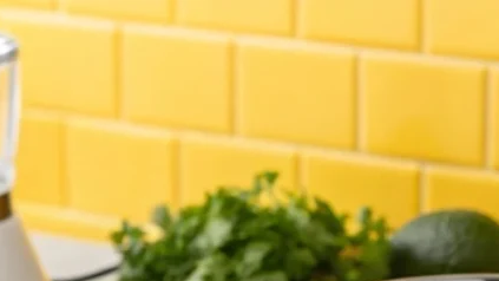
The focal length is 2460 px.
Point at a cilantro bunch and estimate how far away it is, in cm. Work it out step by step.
Pixel: (247, 254)
Endpoints: (119, 269), (387, 240)
Apparent span = √((387 − 119)² + (269 − 240)²) = 270 px
True span ≈ 17.3 cm
Depth = focal length × true span / apparent span = 2460 × 17.3 / 270 = 157.6 cm
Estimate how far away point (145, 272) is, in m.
1.615
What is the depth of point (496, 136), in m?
1.653
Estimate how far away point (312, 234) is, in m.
1.579
